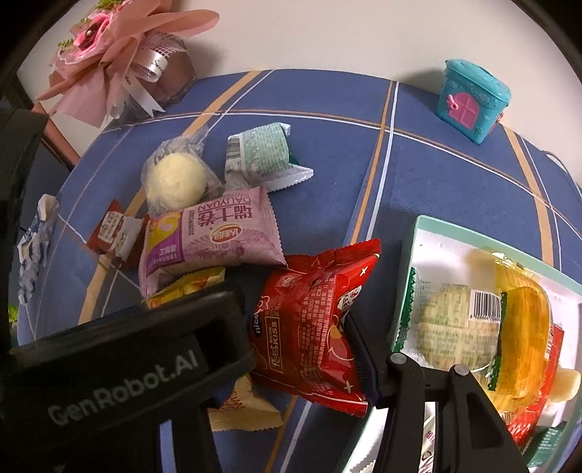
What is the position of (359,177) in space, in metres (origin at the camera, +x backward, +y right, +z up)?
(-0.165, 0.051, 0.063)

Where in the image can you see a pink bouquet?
(120, 55)

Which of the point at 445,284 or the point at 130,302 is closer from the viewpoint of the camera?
the point at 445,284

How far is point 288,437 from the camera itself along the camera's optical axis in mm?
104

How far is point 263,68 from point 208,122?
6.76 inches

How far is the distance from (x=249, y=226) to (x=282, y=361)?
0.244 ft

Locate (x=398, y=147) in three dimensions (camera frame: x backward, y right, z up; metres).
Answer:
(-0.173, 0.095, 0.100)

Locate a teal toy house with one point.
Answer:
(469, 98)

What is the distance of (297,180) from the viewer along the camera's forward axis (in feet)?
0.530

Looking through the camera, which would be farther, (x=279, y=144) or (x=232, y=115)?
(x=232, y=115)

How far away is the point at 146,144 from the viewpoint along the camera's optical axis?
0.791 ft

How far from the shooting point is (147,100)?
0.225 metres

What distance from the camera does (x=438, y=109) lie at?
18.7 cm

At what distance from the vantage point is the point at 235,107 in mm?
234

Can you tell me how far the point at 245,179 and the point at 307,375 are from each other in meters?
0.135

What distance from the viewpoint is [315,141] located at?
18.6 centimetres

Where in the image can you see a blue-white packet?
[33,251]

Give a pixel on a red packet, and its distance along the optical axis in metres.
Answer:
(309, 320), 0.087 metres

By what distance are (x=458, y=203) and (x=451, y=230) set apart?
0.193ft

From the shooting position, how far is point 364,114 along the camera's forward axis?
197mm

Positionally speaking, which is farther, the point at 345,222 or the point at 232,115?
the point at 232,115
